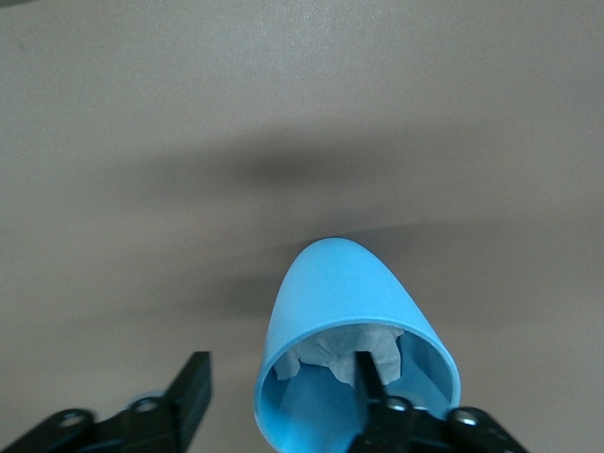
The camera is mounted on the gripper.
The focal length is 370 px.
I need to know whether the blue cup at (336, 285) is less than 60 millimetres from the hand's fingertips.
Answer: yes
